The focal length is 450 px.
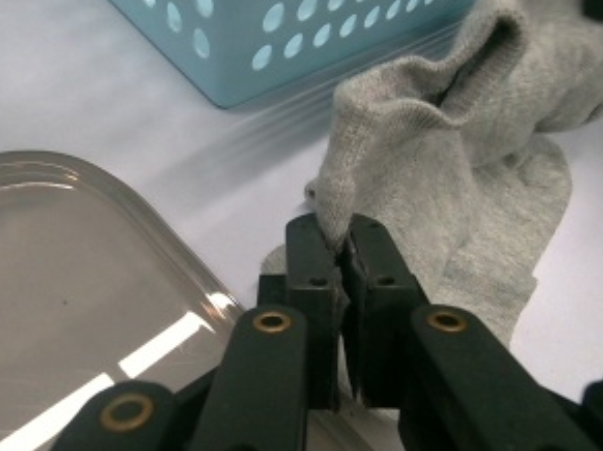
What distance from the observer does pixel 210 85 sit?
15.5cm

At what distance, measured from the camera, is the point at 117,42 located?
0.545ft

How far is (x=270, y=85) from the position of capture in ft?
0.552

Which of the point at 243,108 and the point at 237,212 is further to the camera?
the point at 243,108

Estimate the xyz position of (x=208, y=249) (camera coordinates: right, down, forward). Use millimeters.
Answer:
(-27, 7, 131)

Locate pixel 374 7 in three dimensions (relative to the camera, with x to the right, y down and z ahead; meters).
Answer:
(0.028, -0.086, 0.177)

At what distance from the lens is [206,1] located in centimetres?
13.1

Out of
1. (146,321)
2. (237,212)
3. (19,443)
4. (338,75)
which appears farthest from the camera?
(338,75)

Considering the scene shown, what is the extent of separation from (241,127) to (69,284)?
0.079 metres

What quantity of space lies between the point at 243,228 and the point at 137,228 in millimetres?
31

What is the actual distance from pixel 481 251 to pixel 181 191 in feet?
0.327

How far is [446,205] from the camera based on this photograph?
0.448ft

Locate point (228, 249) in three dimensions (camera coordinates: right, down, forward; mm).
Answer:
(-22, 7, 133)

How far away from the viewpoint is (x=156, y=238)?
0.124 metres

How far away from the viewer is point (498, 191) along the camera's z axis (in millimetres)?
172

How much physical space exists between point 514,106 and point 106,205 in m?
0.130

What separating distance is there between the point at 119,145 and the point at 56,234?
0.037m

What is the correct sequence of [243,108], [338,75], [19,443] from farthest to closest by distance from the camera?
1. [338,75]
2. [243,108]
3. [19,443]

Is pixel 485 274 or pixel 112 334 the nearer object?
pixel 112 334

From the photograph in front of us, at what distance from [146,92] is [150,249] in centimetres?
6.5

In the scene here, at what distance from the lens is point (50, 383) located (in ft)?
0.325

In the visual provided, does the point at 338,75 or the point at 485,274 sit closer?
the point at 485,274

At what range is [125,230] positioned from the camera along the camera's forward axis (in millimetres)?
123
